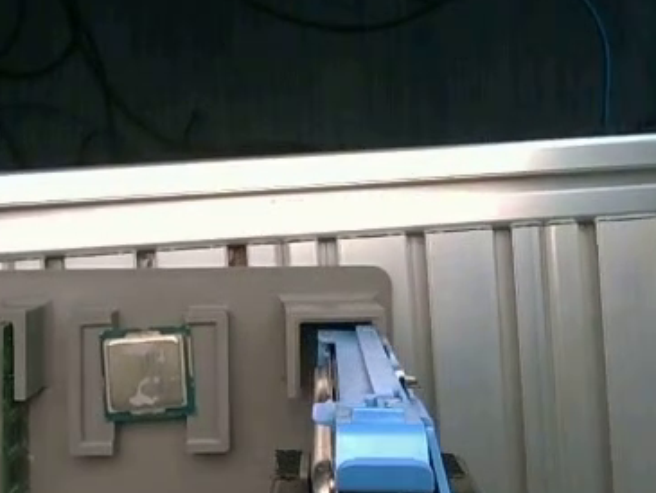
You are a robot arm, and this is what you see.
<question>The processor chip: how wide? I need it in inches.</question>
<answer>1.3</answer>
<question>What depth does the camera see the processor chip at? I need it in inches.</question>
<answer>11.5</answer>
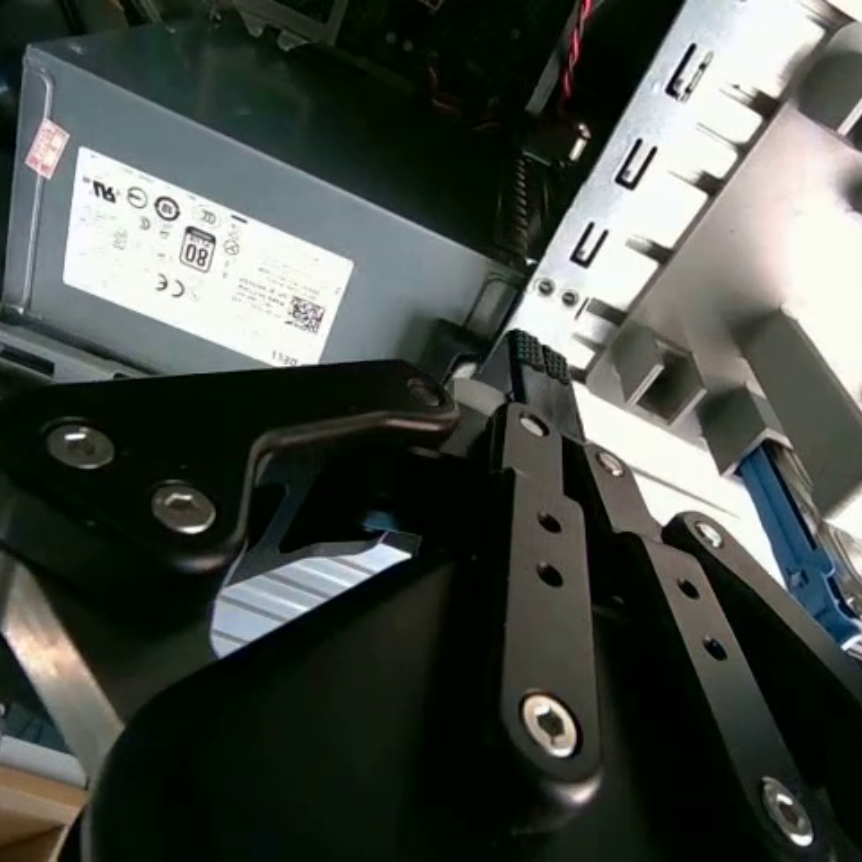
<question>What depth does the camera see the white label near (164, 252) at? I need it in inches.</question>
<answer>7.9</answer>
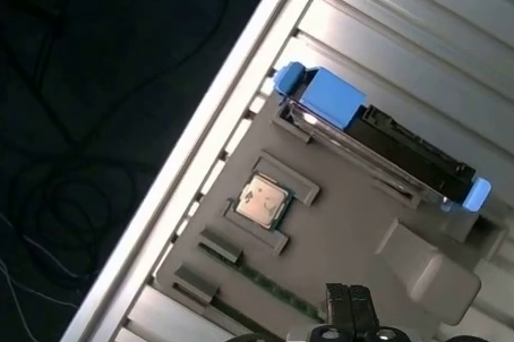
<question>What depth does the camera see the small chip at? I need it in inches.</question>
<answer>13.9</answer>
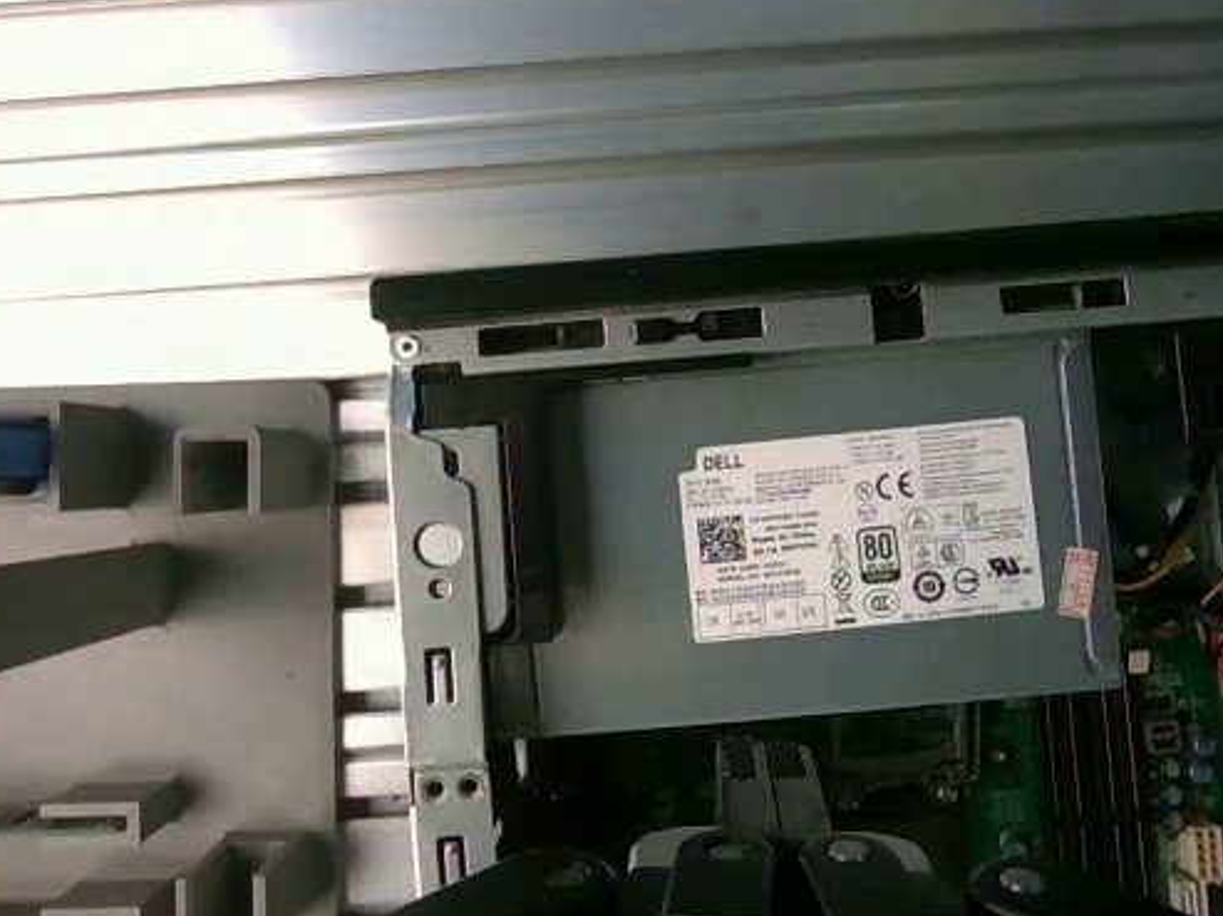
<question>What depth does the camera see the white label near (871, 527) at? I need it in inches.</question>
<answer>8.5</answer>
